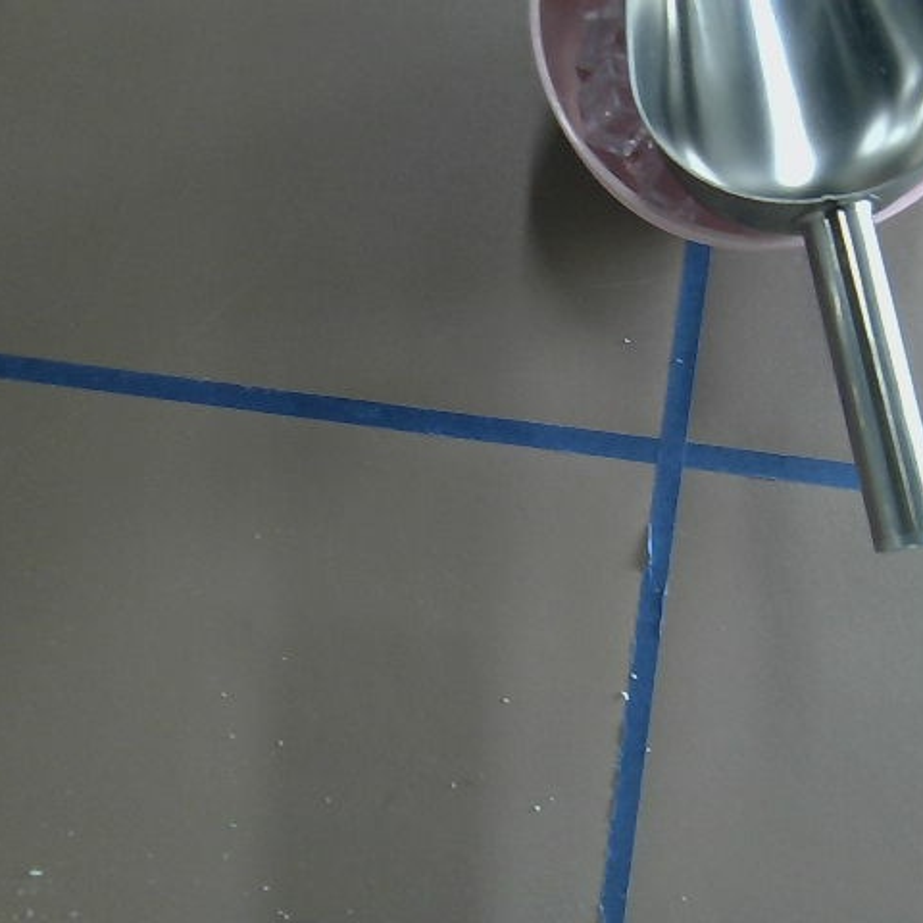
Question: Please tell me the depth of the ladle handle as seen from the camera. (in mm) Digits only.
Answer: 231

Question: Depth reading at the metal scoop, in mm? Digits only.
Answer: 261

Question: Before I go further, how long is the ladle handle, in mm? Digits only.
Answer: 94

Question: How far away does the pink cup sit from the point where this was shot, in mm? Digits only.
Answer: 293

